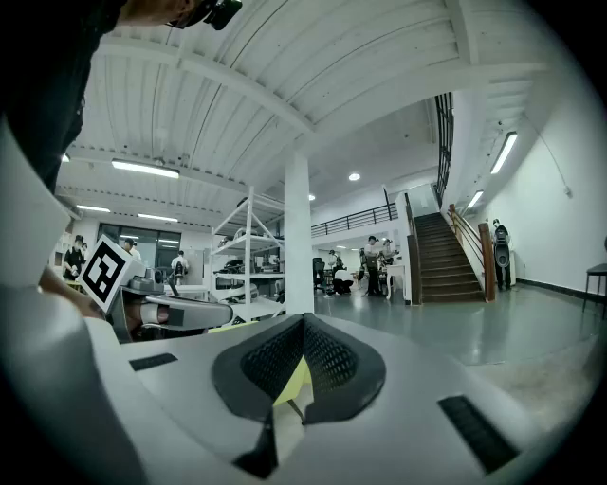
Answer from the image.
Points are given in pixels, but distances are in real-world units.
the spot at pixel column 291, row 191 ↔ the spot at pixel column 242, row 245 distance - 104 centimeters
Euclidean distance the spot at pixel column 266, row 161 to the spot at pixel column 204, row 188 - 177 centimeters
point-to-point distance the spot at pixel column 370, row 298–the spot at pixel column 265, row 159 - 364 centimeters
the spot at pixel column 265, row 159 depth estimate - 223 centimeters
